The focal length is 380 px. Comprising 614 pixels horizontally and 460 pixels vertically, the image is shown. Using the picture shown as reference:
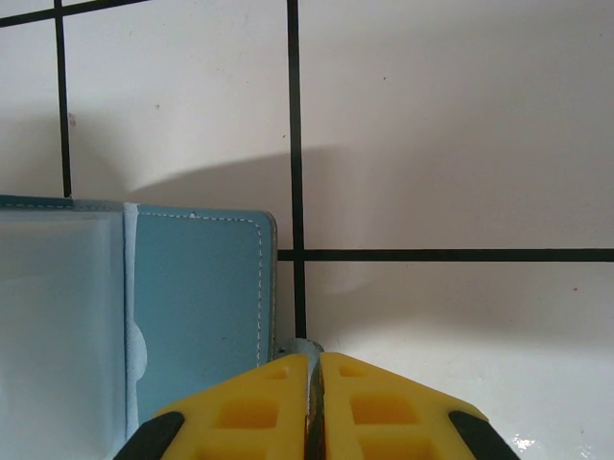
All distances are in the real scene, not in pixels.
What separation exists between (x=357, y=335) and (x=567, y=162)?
85 mm

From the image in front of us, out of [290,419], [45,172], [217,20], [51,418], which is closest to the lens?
[290,419]

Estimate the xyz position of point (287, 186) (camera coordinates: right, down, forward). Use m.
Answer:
(-0.007, -0.017, 0.134)

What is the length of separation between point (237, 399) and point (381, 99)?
0.100 metres

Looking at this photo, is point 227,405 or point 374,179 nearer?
point 227,405

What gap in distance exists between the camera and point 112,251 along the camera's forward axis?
122mm

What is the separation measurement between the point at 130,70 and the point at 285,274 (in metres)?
0.100

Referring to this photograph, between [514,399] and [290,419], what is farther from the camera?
[514,399]

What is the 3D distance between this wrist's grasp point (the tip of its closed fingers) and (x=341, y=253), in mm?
48

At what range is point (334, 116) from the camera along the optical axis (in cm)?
12.9

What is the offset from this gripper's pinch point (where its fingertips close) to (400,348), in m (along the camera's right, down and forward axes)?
(0.030, 0.004, 0.034)

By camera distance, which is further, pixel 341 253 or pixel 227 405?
pixel 341 253

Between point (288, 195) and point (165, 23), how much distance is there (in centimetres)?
8.2

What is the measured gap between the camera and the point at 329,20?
12.8 centimetres

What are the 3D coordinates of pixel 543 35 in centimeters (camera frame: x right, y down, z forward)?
(7.1, -6.0, 11.3)

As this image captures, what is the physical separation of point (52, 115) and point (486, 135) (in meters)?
0.169

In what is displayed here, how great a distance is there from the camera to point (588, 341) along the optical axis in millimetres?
114

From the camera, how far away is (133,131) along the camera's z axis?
14.8 centimetres

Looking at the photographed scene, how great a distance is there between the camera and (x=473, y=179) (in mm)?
119

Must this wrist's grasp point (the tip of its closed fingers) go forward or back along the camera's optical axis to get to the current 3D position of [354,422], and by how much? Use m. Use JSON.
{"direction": "back", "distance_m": 0.031}

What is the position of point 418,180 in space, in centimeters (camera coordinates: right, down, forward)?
(3.7, -1.7, 12.3)

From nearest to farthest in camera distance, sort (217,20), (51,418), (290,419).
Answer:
(290,419), (51,418), (217,20)

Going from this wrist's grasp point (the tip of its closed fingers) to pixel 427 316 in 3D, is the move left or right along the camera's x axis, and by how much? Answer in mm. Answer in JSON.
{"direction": "right", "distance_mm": 38}

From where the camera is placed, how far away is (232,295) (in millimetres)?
118

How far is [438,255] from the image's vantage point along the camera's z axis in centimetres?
12.3

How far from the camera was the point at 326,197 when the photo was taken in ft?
0.430
